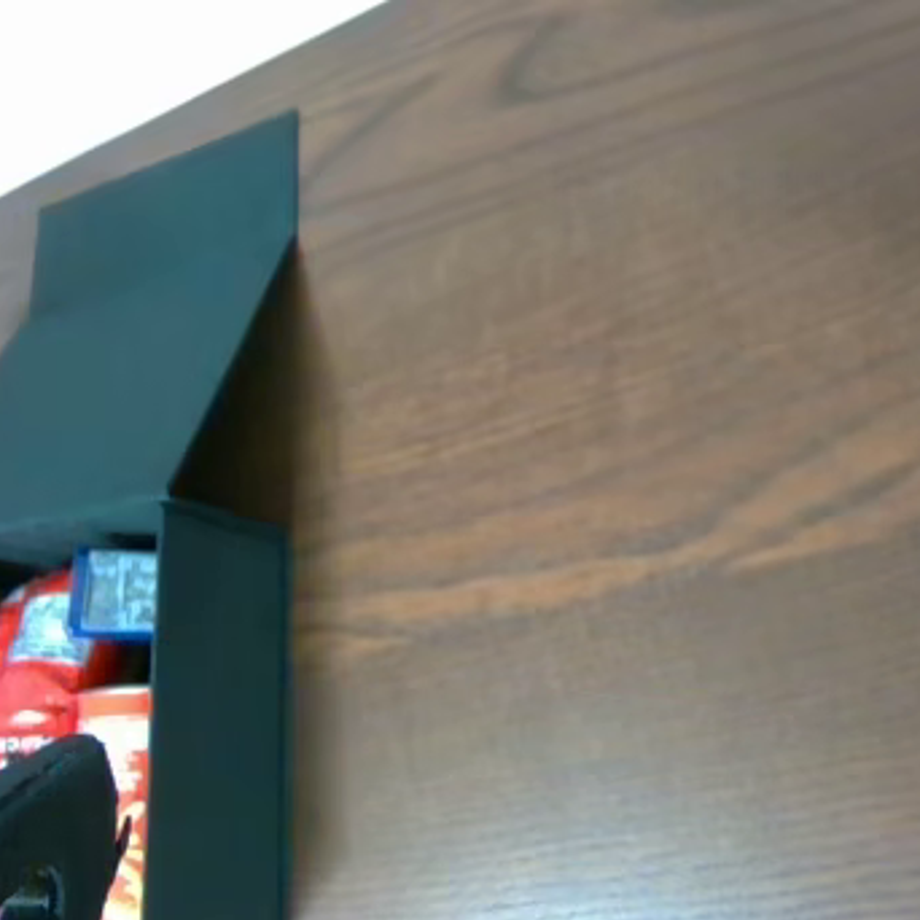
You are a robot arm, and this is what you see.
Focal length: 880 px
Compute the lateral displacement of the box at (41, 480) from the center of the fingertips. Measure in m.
left by 0.222 m
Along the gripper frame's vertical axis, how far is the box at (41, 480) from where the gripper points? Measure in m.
down by 0.092 m
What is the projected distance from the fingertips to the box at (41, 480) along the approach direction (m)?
0.285 m
